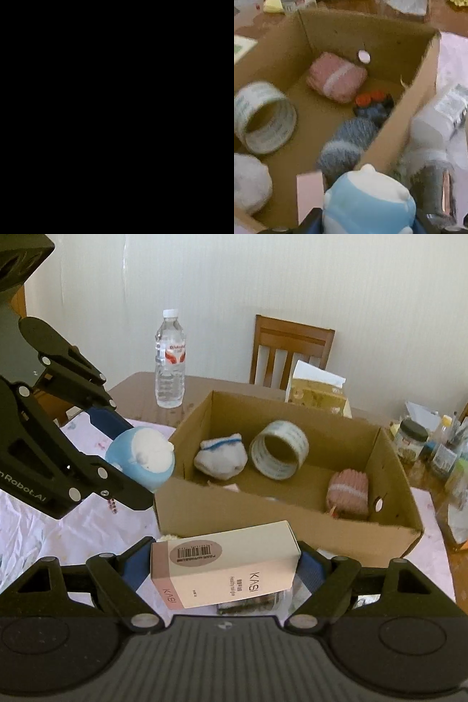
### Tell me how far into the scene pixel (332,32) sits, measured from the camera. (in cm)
43.8cm

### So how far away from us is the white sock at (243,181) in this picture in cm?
31.7cm

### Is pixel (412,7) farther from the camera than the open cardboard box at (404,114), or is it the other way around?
pixel (412,7)

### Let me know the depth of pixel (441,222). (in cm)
26.1cm

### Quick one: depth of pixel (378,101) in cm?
38.6cm

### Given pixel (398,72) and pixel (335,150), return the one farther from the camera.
pixel (398,72)

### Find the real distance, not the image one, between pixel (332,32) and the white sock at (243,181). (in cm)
24.8cm

